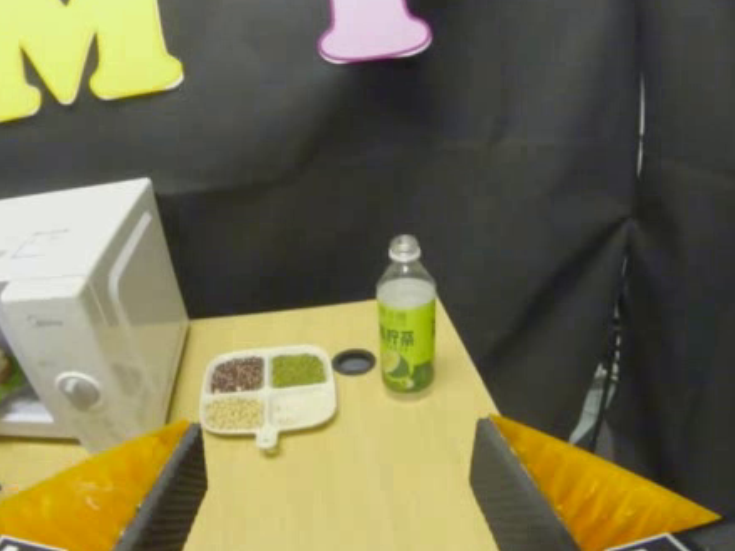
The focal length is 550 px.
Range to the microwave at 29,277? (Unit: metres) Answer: 0.402 metres.
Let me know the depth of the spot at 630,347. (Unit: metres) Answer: 0.948 metres.
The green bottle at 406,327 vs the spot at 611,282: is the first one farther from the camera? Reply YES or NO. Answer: NO.
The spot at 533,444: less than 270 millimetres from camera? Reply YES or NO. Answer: YES.
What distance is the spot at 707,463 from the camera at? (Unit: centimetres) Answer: 72.3 centimetres.
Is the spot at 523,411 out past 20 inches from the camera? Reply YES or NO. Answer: YES.
